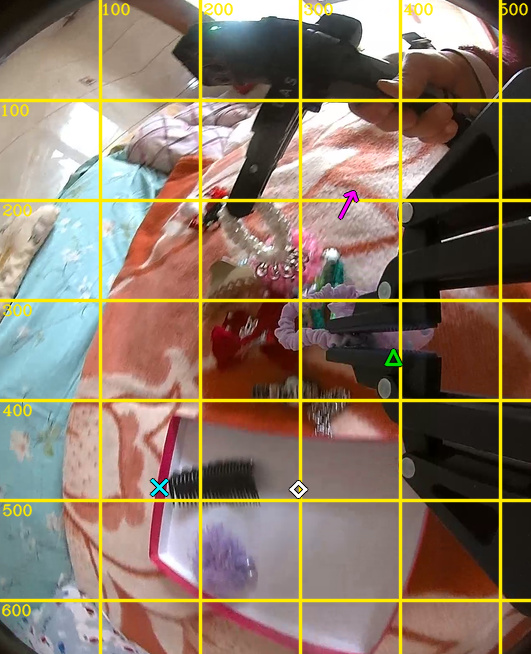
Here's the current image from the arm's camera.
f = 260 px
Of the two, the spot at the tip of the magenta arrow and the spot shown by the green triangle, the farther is the spot at the tip of the magenta arrow.
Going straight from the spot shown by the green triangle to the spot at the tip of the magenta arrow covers 26 cm.
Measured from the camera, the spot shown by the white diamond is 19 cm away.
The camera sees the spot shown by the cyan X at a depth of 25 cm.
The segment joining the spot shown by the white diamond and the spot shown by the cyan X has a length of 18 cm.
